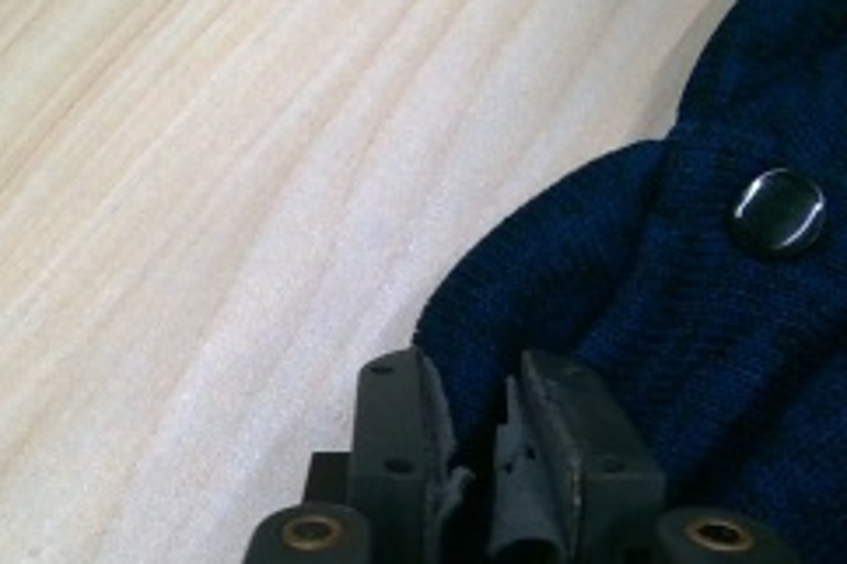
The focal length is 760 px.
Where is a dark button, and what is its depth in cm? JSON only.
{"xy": [775, 215], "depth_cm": 9.2}
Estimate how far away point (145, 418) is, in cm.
12.9
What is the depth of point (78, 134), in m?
0.146
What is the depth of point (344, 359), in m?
0.129
